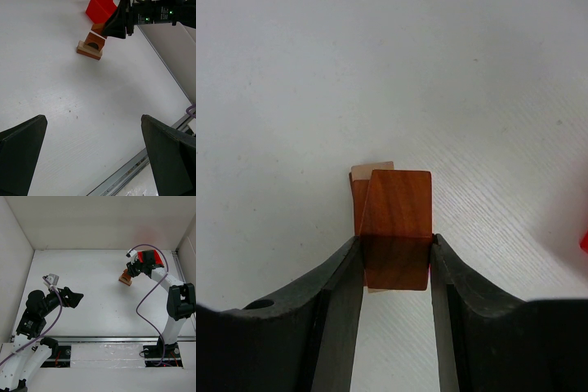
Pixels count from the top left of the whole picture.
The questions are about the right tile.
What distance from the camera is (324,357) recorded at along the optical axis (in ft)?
0.261

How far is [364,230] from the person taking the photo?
139 millimetres

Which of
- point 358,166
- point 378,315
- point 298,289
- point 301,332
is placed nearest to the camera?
point 301,332

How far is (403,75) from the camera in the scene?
26.0cm

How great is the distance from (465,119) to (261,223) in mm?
180

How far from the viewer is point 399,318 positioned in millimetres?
251

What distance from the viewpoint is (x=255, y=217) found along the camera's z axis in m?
0.254

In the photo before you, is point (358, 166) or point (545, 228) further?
point (545, 228)

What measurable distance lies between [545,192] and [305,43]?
8.98 inches

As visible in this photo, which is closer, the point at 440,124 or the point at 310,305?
the point at 310,305

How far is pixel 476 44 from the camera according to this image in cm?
26.1

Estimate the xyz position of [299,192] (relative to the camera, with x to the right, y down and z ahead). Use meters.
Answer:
(-0.072, -0.002, 0.255)

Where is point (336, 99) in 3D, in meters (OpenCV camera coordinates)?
(-0.043, -0.076, 0.259)

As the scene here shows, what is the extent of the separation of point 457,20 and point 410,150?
0.115 metres

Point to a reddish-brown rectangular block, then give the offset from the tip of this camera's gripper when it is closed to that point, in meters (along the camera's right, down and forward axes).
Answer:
(399, 214), offset (0.001, -0.012, -0.006)

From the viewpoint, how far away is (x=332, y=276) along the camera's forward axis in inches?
3.75

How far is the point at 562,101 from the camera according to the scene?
259 millimetres

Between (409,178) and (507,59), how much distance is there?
0.170 m
